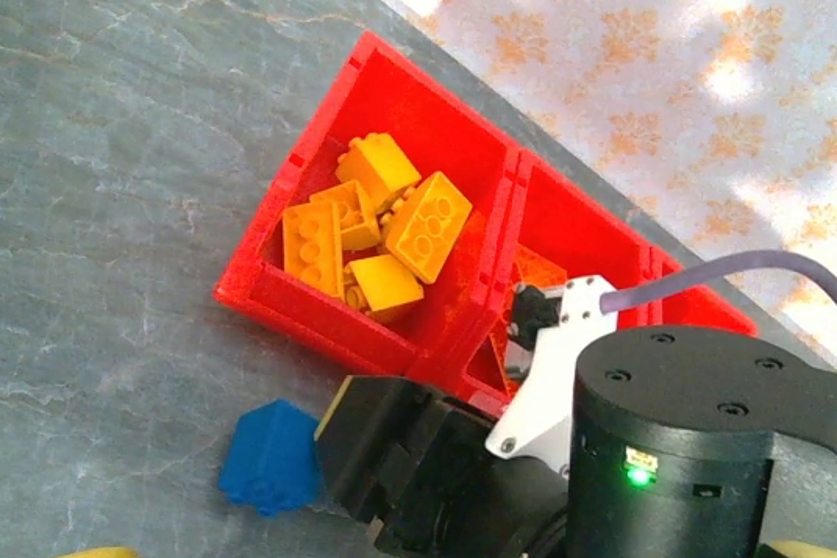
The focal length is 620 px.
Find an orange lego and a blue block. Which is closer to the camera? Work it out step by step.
Orange lego: at (313, 252), depth ≈ 34.8 cm
Blue block: at (272, 475), depth ≈ 27.0 cm
Depths: 27.0 < 34.8
Closer to the camera: blue block
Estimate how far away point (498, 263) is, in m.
0.339
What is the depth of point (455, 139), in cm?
39.5
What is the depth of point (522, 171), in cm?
38.7
